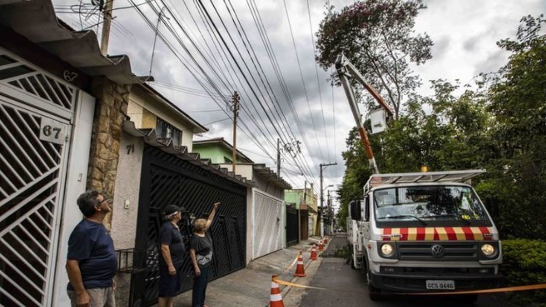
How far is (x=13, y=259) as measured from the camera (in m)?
4.33

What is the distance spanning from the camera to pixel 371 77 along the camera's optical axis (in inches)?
695

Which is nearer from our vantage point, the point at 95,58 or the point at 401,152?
the point at 95,58

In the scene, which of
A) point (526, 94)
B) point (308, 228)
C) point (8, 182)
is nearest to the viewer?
point (8, 182)

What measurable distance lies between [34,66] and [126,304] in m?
3.26

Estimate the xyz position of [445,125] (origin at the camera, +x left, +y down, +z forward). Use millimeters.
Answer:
(-6361, -1025, 12477)

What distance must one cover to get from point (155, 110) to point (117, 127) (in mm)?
10018

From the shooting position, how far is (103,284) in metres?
3.01

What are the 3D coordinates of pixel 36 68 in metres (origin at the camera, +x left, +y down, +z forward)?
(2.64, -0.94, 3.77)

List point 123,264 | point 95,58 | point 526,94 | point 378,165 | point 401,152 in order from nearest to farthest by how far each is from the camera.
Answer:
point 95,58
point 123,264
point 526,94
point 401,152
point 378,165

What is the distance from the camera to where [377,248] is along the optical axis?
5734 millimetres

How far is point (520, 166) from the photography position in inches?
287

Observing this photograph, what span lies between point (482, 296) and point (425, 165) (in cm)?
595

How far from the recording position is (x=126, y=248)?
17.2ft

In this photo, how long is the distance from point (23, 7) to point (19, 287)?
2830mm

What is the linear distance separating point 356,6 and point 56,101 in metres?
14.3

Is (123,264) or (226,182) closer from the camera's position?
(123,264)

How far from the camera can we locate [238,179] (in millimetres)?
10203

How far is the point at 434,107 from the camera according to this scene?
13359mm

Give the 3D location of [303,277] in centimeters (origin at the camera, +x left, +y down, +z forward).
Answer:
(-91, 369, 1006)

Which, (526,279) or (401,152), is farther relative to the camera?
(401,152)

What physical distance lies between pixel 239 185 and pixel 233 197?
24.7 inches

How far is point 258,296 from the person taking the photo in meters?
7.27
